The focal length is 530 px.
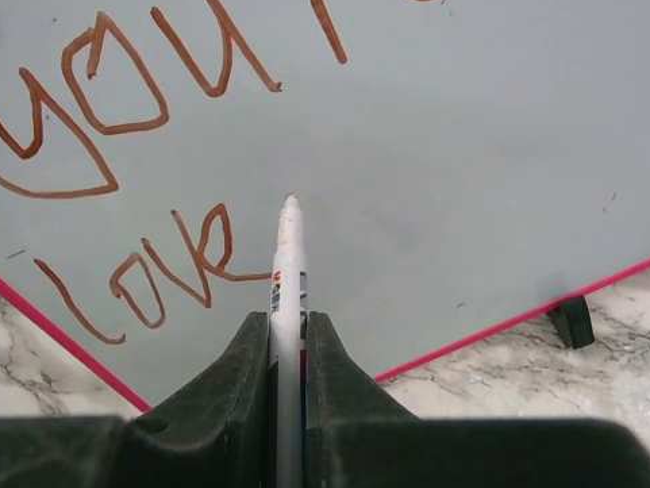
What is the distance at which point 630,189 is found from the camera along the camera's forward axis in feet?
0.887

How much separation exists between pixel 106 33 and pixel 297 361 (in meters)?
0.134

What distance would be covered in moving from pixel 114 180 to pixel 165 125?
0.106 ft

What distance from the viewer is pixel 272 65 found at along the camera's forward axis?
199 mm

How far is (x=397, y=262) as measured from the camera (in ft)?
0.887

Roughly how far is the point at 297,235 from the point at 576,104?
150 mm

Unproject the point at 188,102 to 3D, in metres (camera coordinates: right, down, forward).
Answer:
(-0.052, -0.054, 0.200)

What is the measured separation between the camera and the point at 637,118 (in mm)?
245

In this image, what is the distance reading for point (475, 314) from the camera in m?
0.305

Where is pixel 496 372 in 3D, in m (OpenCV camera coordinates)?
(0.105, 0.078, 0.323)

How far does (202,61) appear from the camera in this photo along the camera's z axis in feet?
0.633

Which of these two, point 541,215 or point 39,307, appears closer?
point 39,307

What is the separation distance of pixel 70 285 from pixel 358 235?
5.31 inches

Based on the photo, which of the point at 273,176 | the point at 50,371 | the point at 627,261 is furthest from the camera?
the point at 50,371

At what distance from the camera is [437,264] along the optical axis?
0.907 ft

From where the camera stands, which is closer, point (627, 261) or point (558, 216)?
point (558, 216)

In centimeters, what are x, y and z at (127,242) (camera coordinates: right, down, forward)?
(-8.7, -0.1, 23.1)

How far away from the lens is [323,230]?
24.9cm

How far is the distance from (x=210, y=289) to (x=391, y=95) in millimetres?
124

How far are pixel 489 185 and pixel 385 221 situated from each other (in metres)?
0.052

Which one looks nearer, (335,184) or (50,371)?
(335,184)

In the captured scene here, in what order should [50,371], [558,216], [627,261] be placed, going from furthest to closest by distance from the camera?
[50,371] > [627,261] > [558,216]

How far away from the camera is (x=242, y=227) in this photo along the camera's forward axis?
0.785 feet
